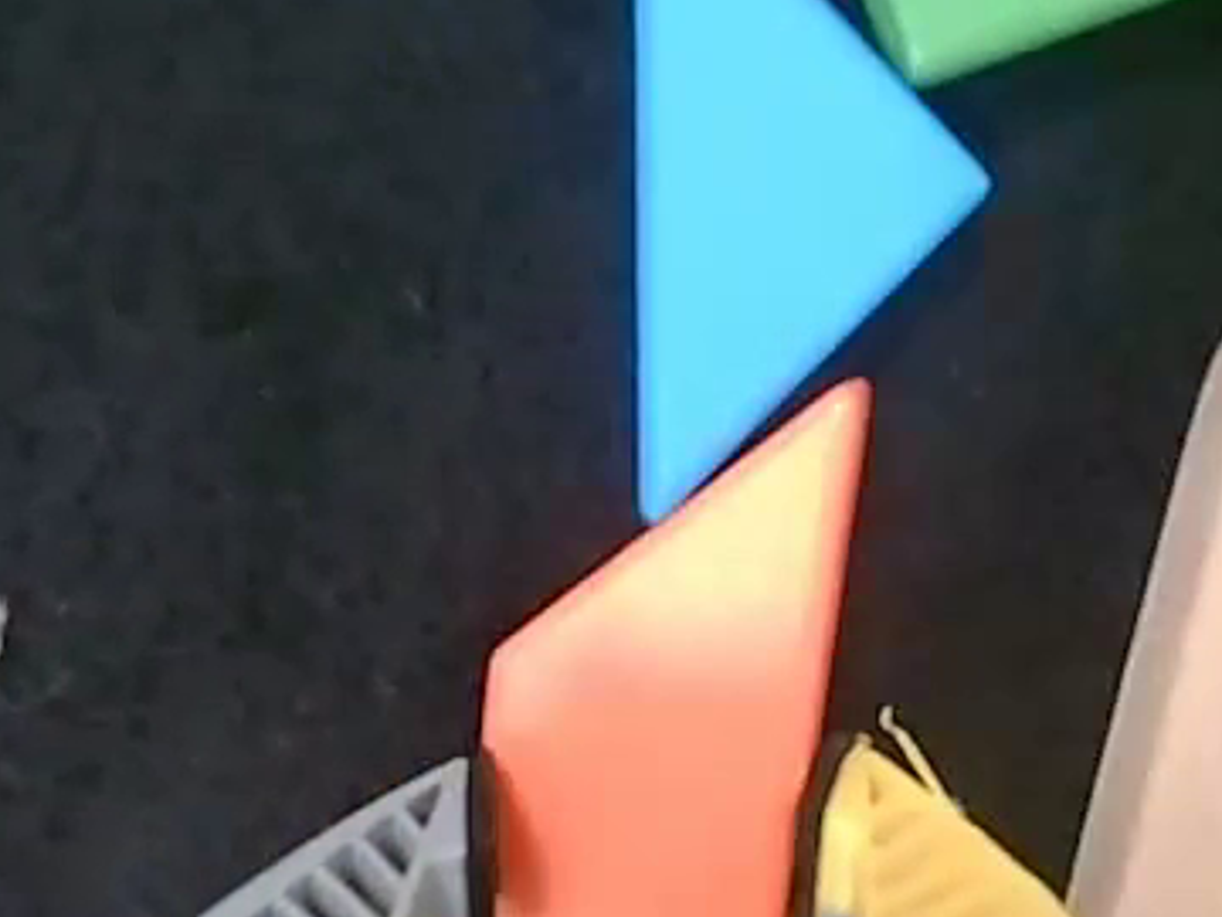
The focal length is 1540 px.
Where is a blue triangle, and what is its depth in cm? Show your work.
Pixel: (765, 168)
Edge pixels: (637, 171), (983, 169)
Span in the image = √((983 − 637)² + (171 − 169)²) = 346 px
Actual span ≈ 2.3 cm
Distance from the camera = focal length × actual span / span in the image = 1540 × 2.3 / 346 = 10.2 cm
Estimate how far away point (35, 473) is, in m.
0.114
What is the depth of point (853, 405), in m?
0.111
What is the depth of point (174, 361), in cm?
11.2
